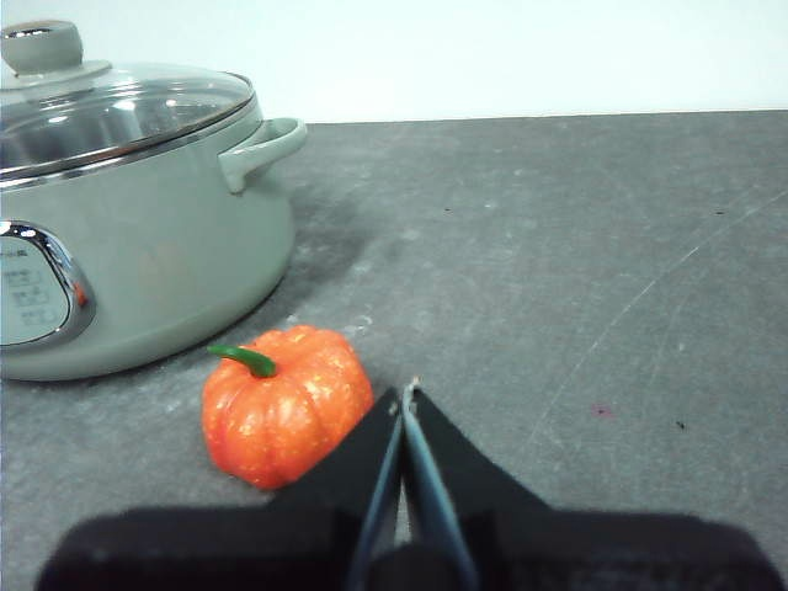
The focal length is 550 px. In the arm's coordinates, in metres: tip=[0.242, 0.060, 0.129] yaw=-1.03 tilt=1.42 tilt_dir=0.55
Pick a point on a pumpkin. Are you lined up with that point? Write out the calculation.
Pumpkin: pixel (286, 402)
Where the gripper would land, going straight down: below the image
Error right in the image ≈ -0.055 m
Error up in the image ≈ 0.087 m
Image right, in the arm's axes = (cos(yaw), sin(yaw)) = (cos(-1.03), sin(-1.03)) = (0.515, -0.857)
Image up, in the arm's axes = (-sin(yaw), cos(yaw)) = (0.857, 0.515)
Move = error right · image right + error up · image up = -0.055 · (0.515, -0.857) + 0.087 · (0.857, 0.515) = (0.046, 0.092) m
Target = tip + move = (0.242, 0.060) + (0.046, 0.092) = (0.288, 0.152) m
Length of the move = √(0.046² + 0.092²) = 0.103 m
Lined up (within 0.02 m)? 0.103 ≥ 0.02, so no
